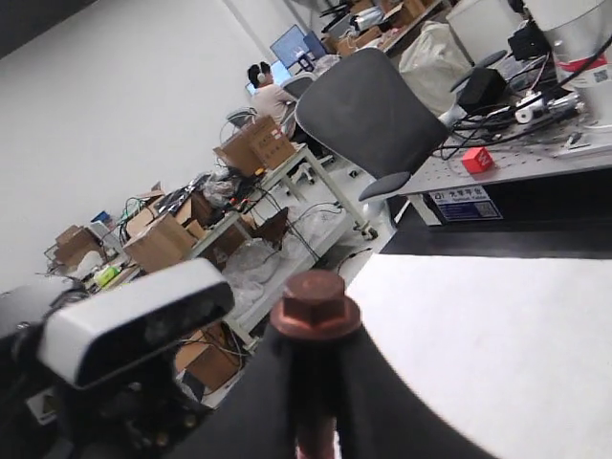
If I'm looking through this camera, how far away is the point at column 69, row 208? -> Its depth is about 3.17 m.
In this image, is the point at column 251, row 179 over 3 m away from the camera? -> nope
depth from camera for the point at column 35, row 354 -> Depth: 0.19 m.
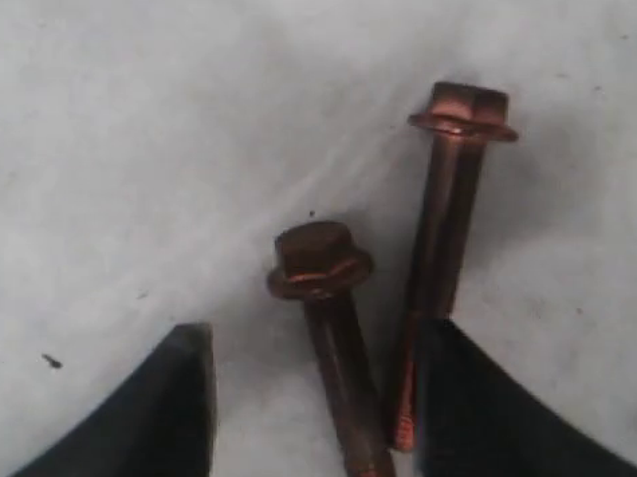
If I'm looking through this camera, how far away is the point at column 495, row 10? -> Its depth is about 0.14 m.
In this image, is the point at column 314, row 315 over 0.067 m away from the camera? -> yep
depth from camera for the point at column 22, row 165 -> Depth: 0.13 m.
